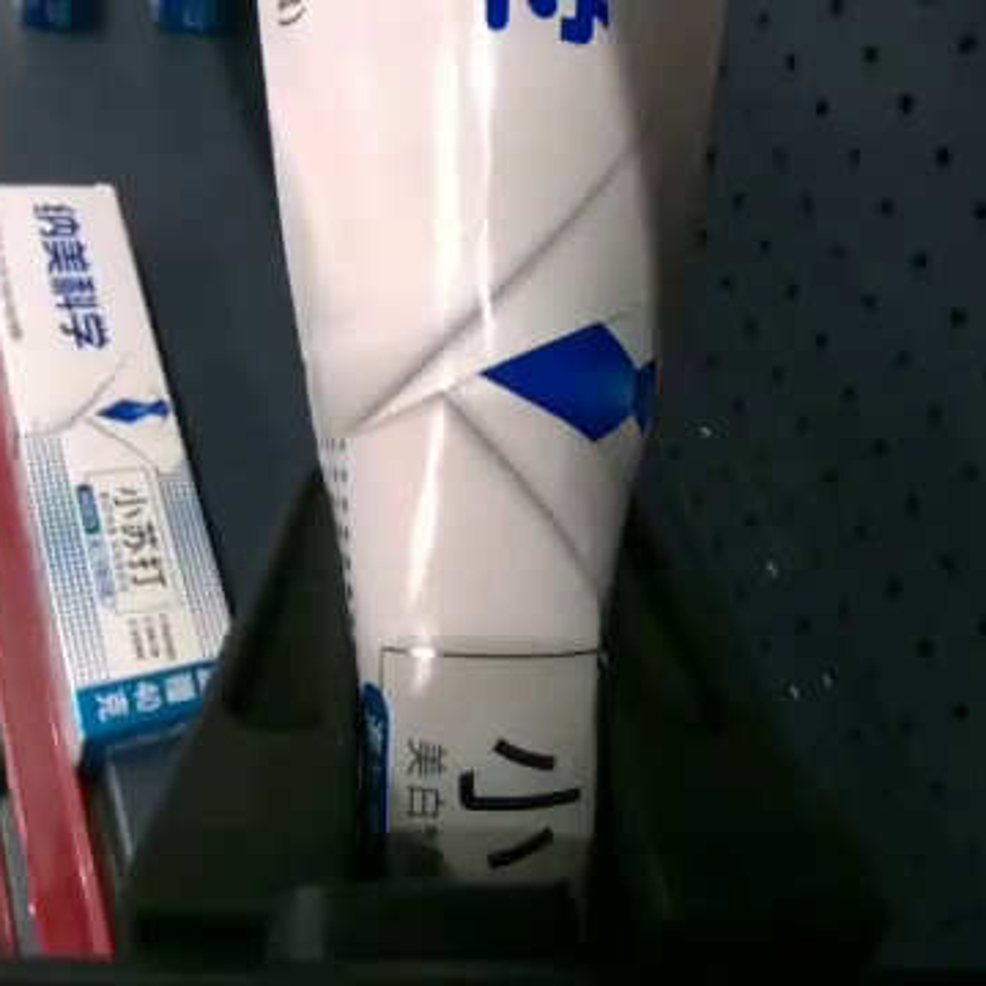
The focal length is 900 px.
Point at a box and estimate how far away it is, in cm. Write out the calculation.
Position in the image: (124, 551)
Edges: (23, 476), (182, 445)
Apparent size = √((182 - 23)² + (476 - 445)²) = 162 px
True size ≈ 5.6 cm
Distance = focal length × true size / apparent size = 900 × 5.6 / 162 = 31.1 cm
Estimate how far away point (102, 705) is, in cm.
28.4
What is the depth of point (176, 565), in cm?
31.3
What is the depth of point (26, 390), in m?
0.326
